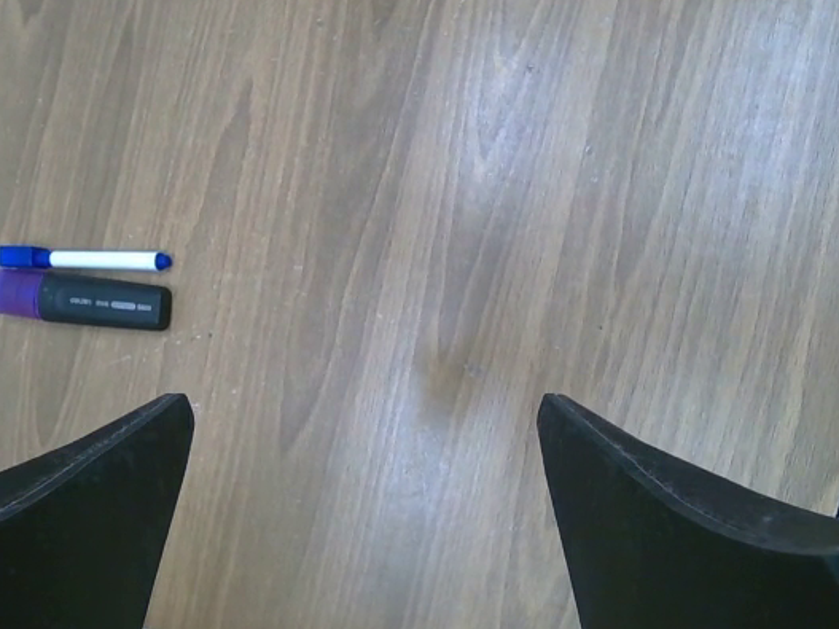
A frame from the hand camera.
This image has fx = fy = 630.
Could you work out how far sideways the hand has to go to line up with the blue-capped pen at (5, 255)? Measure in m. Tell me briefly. It's 0.209 meters to the left.
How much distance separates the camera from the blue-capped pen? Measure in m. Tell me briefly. Somewhere near 0.347 meters.
